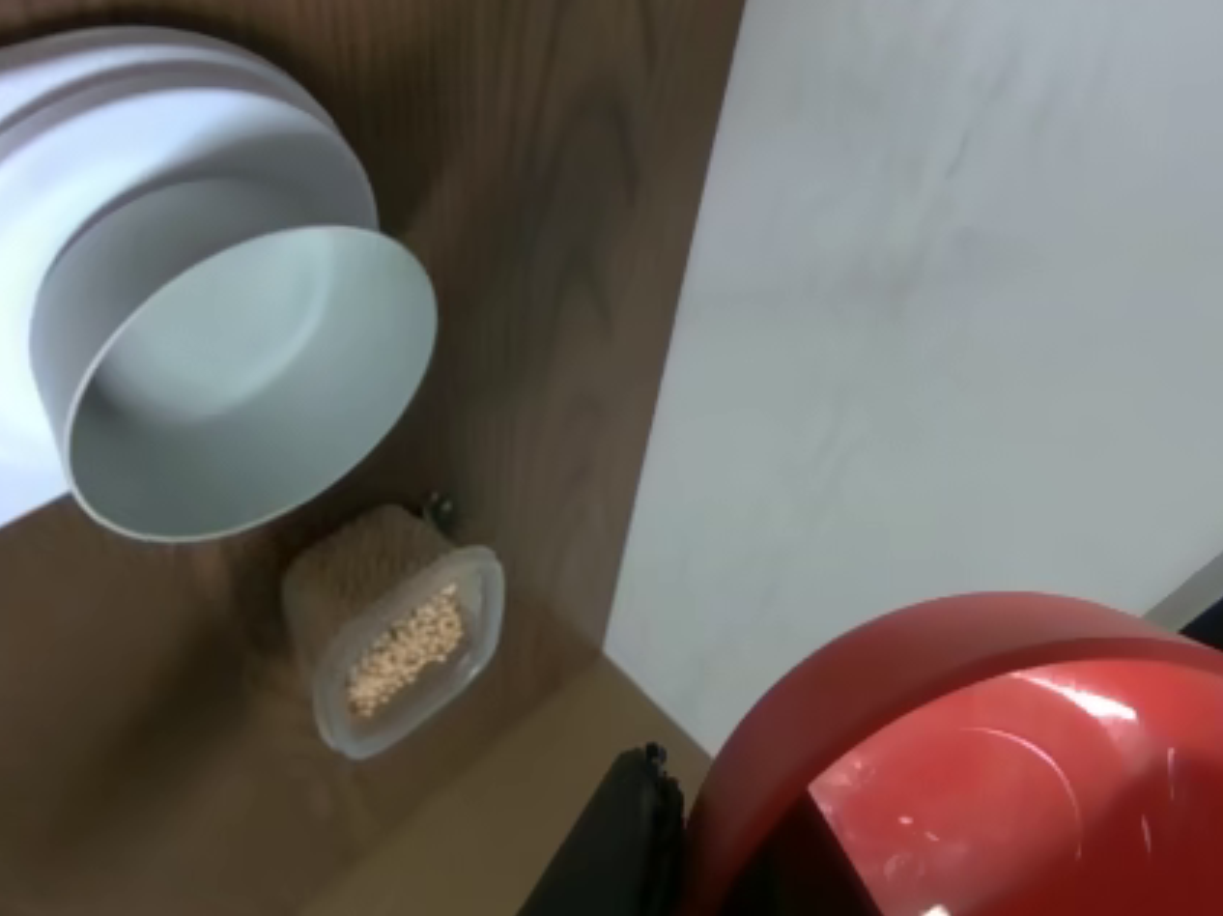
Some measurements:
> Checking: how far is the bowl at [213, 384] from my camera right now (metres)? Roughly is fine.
0.32 m
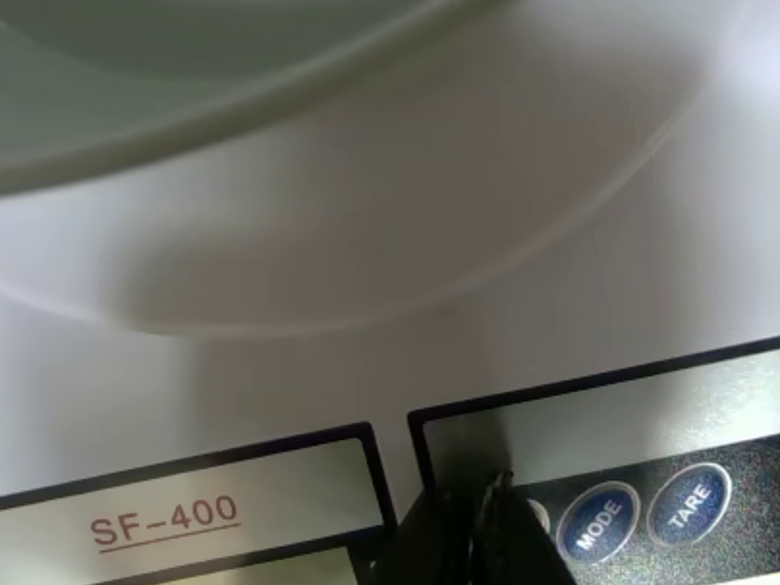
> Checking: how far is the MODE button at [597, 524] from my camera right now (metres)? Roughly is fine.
0.10 m
